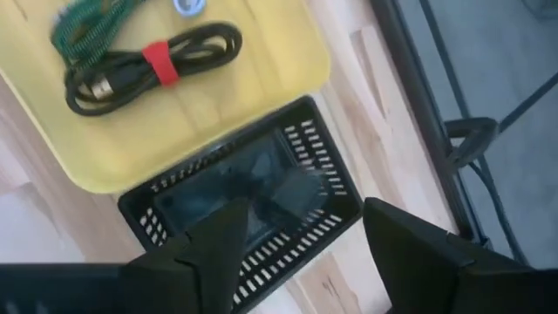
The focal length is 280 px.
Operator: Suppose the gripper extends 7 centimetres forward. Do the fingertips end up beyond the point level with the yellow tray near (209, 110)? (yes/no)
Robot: no
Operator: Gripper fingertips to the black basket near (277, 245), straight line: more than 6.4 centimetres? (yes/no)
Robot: yes
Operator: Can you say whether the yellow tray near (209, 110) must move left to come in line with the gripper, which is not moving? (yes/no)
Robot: no
